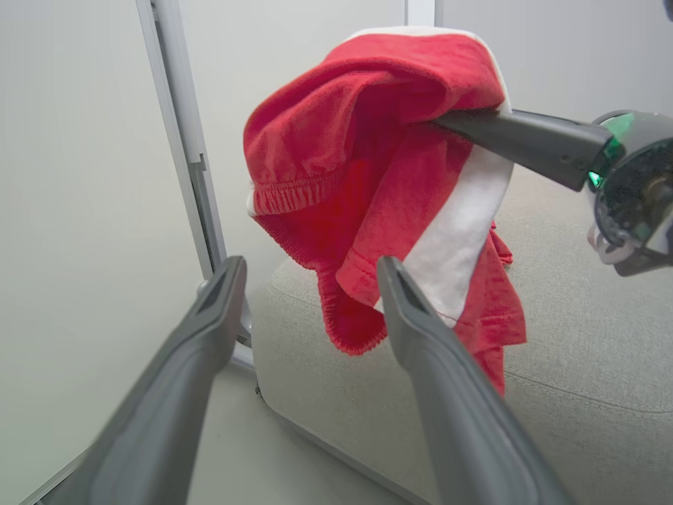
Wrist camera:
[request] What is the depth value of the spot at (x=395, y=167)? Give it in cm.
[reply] Around 16.2 centimeters
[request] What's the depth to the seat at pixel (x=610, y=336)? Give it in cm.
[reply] Around 34.2 centimeters
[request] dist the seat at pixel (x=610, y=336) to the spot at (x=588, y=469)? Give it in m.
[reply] Around 0.125 meters
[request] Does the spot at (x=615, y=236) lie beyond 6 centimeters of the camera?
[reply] Yes
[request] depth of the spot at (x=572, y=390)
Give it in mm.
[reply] Around 314 millimeters
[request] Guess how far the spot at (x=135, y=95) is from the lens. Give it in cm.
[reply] Around 53.3 centimeters
